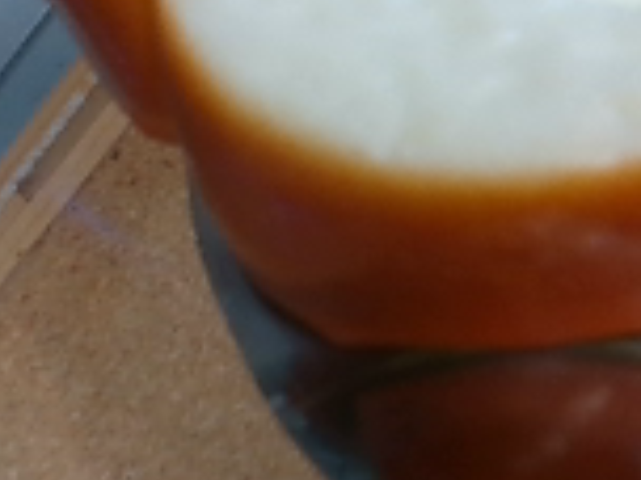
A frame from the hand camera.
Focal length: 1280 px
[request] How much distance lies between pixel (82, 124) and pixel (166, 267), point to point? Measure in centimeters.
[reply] Around 4.0 cm, point to point.
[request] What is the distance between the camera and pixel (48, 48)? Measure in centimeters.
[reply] About 27.3 cm from the camera.
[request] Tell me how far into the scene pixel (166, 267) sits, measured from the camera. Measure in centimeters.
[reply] It's about 31.9 cm away.
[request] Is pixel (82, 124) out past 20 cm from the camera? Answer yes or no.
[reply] Yes.
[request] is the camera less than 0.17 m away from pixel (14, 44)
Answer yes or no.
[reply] No.
